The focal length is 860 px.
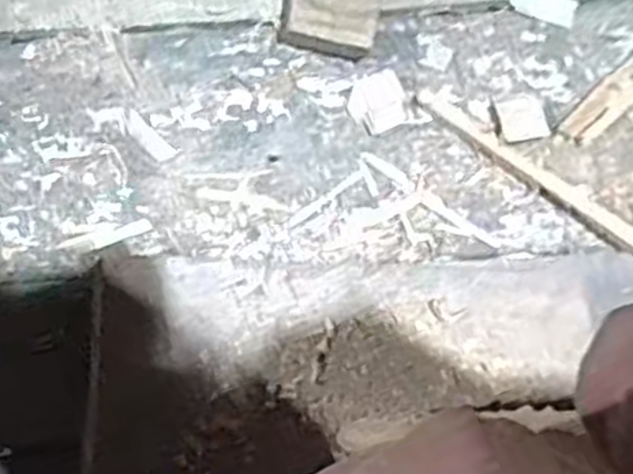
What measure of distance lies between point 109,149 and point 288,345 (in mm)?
185

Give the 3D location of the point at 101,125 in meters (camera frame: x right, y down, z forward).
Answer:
(-0.146, -0.076, 0.571)

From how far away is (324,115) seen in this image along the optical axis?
23.40 inches

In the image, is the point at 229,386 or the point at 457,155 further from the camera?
the point at 457,155

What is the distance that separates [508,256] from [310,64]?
18.2 centimetres

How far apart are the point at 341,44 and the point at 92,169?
18.6 cm

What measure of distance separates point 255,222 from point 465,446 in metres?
0.447

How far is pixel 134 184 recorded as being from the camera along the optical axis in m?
0.566

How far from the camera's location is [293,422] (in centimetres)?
49.2

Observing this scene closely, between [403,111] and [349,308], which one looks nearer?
[349,308]

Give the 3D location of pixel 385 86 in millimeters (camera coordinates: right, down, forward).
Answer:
(44, -102, 594)

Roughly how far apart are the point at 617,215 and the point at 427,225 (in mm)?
120

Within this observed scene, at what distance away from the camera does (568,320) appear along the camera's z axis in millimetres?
530

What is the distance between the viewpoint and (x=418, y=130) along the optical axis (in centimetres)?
60.4

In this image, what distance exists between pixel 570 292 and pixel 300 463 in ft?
0.604

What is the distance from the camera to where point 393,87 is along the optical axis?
1.947 ft

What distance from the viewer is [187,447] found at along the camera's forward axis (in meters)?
0.480

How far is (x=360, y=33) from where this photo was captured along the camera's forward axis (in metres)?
0.577

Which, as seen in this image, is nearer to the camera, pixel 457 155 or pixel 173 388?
pixel 173 388

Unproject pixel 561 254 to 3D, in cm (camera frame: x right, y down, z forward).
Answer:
(15.3, 1.0, 59.5)

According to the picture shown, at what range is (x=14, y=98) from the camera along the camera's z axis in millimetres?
565
